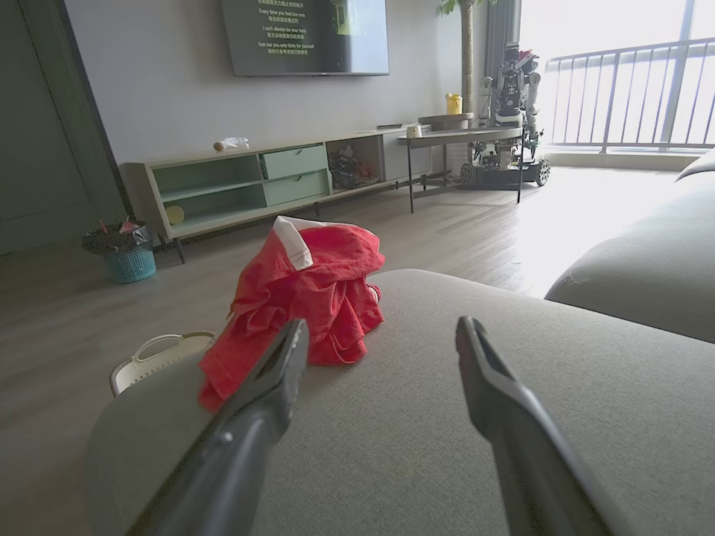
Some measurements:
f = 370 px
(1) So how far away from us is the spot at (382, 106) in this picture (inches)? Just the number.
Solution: 119.2
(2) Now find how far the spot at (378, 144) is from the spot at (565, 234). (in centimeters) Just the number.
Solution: 140.9
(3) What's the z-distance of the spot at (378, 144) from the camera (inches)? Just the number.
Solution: 103.9
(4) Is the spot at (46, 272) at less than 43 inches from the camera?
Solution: no
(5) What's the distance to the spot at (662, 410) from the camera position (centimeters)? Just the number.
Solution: 24.9
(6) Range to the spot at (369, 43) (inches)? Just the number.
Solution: 108.0
